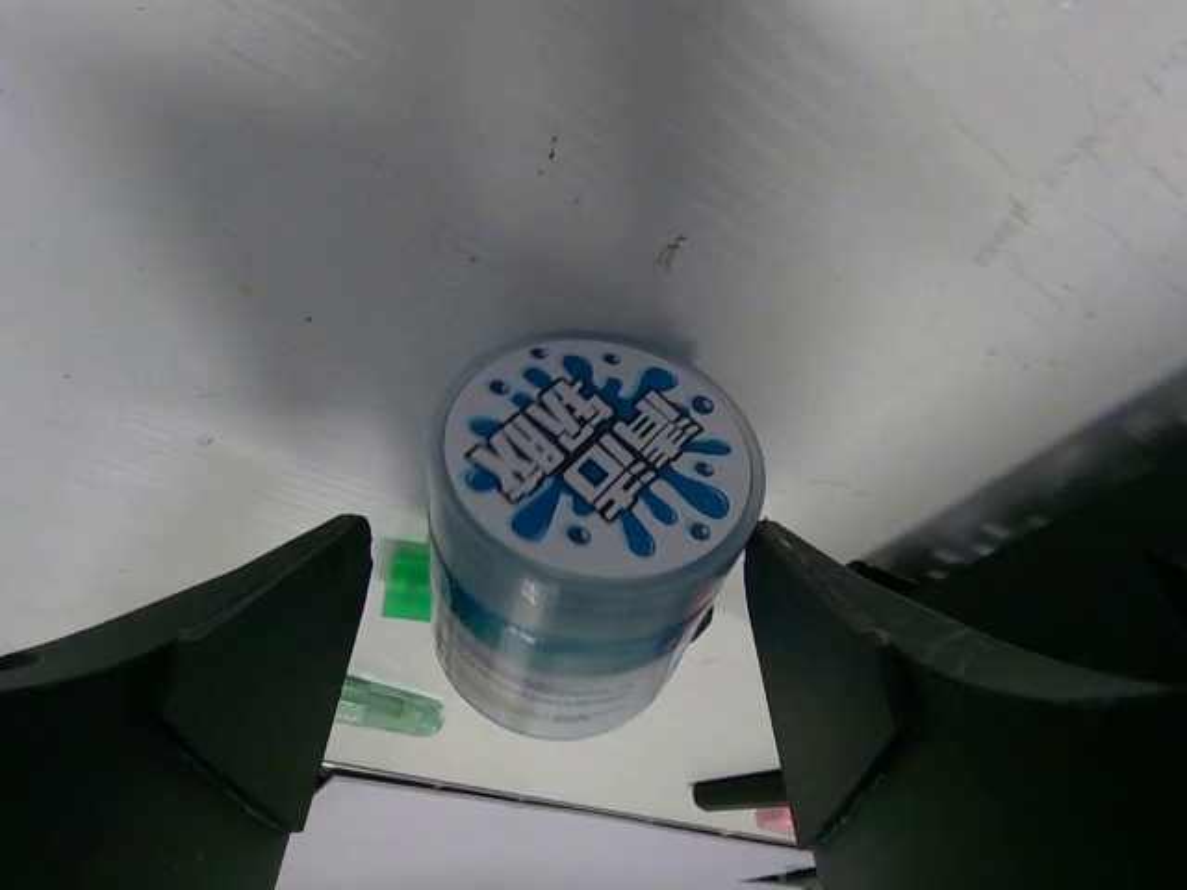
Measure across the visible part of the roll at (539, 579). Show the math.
Actual span ≈ 8.7 cm
Opposite edges: (475, 709), (653, 354)
Span in pixels = √((653 − 475)² + (709 − 354)²) = 397 px
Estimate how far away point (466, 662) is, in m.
0.154
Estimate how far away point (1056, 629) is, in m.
0.170
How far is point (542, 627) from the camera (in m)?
0.129
